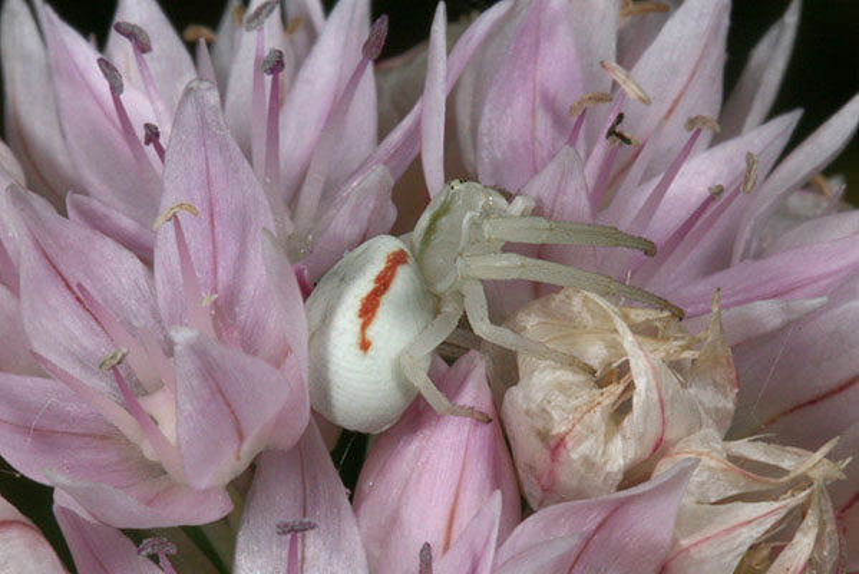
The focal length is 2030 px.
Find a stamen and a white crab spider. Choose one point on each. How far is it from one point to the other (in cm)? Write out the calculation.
Stamen: at (334, 132), depth ≈ 7.3 cm
White crab spider: at (430, 302), depth ≈ 6.4 cm
Difference across the image ≈ 0.7 cm
Depth difference = 7.3 - 6.4 = 0.9 cm
Total distance = sqrt(difference across the image^2 + depth difference^2) = sqrt(0.7^2 + 0.9^2) = 1.1 cm
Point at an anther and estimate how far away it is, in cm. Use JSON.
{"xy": [625, 81], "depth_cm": 7.0}
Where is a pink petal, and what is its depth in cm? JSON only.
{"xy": [218, 227], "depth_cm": 6.4}
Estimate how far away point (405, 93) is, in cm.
8.4
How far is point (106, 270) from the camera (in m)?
0.065
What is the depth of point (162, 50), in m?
0.077
